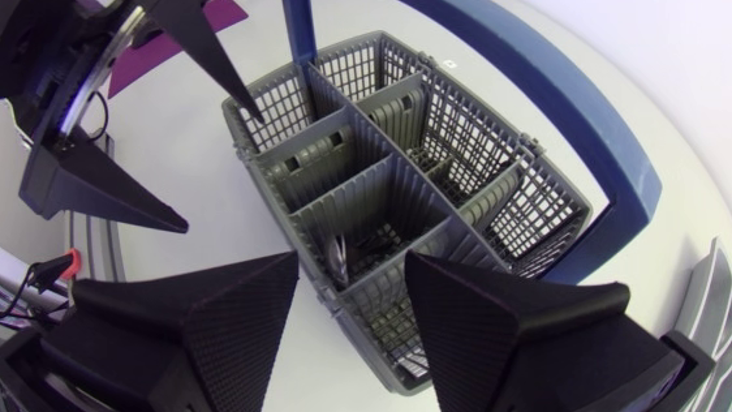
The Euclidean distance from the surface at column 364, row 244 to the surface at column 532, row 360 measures 21 cm.
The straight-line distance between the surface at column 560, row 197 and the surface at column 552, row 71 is 13 cm.
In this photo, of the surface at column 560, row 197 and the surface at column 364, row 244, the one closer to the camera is the surface at column 560, row 197.
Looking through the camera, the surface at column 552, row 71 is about 5 cm away.
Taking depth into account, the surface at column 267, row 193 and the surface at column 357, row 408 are 18 cm apart.
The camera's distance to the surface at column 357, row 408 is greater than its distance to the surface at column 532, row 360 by 16 cm.
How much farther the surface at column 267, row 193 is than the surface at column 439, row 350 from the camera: 6 cm.
